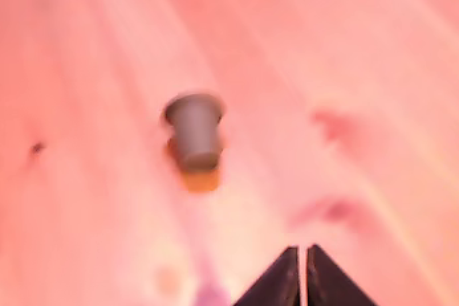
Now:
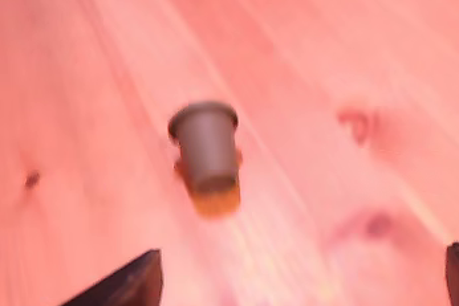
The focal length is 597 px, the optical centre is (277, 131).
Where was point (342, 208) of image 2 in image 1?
[309, 194]
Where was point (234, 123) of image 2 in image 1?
[220, 115]
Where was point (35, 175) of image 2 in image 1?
[39, 145]
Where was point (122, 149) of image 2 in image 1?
[119, 128]
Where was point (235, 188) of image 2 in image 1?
[218, 170]
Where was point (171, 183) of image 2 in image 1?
[161, 161]
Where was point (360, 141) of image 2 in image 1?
[330, 139]
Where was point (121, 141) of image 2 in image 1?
[118, 121]
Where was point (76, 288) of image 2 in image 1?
[73, 242]
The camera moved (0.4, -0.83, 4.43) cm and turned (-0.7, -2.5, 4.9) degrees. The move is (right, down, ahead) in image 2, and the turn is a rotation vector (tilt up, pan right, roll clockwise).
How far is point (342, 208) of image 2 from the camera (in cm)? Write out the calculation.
Same point in image 1: (309, 194)
Lens distortion: small
Without the rotation = (309, 194) rotated by (0.7, 2.5, -4.9) degrees = (340, 183)
Disparity in y = 183 - 208 = -25 px
Pixels from centre = 183 - 131 = 52 px
Depth = (focal length * move down - pixels from centre * move ahead) / disparity = (597 * (-0.83) - 52 * 4.43) / (-25) = (-495.51 - 230.36) / (-25) = -725.87 / (-25) = 29.0 cm
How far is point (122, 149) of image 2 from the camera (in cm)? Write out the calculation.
Same point in image 1: (119, 128)
Lens distortion: small
Without the rotation = (119, 128) rotated by (0.7, 2.5, -4.9) degrees = (147, 133)
Disparity in x = 147 - 122 = 25 px
Pixels from centre = 147 - 277 = -130 px
Depth = (focal length * move right - pixels from centre * move ahead) / disparity = (597 * 0.4 - (-130) * 4.43) / 25 = (238.8 - (-575.9)) / 25 = 814.7 / 25 = 32.6 cm
